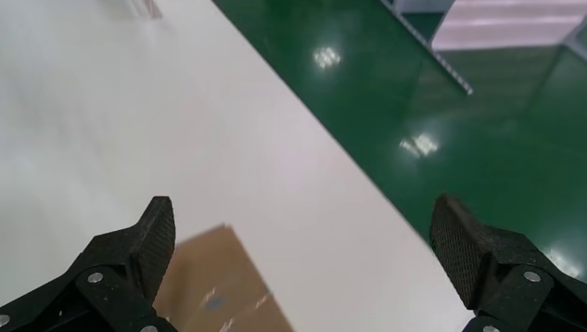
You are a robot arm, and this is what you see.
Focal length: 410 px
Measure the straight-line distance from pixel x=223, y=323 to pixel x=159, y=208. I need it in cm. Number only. 6.5
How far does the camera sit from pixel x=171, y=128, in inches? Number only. 22.6
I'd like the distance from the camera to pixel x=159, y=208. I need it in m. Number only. 0.134
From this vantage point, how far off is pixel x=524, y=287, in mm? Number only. 94
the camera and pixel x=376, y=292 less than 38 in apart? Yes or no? Yes
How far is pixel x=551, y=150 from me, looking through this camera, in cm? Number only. 165.7
